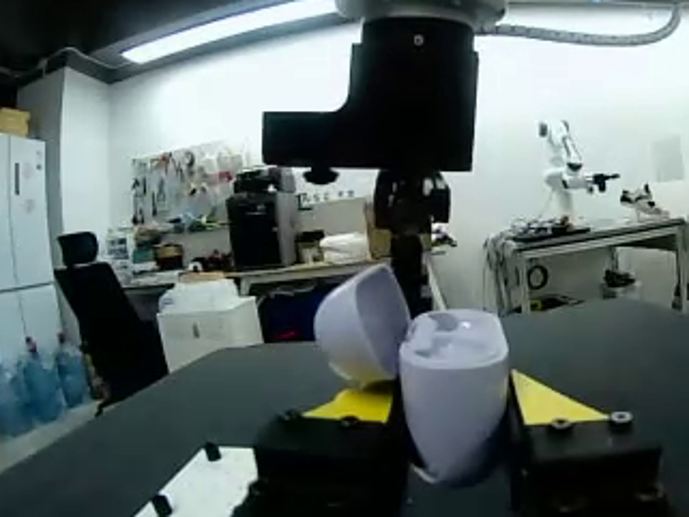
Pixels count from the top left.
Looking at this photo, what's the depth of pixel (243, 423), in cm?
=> 40.8 centimeters
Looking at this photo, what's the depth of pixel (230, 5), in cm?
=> 288.6 centimeters
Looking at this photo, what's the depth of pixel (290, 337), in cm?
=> 289.6 centimeters
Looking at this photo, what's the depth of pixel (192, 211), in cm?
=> 344.3 centimeters
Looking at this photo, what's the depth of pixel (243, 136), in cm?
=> 335.5 centimeters
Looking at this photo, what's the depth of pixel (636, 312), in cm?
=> 51.2 centimeters
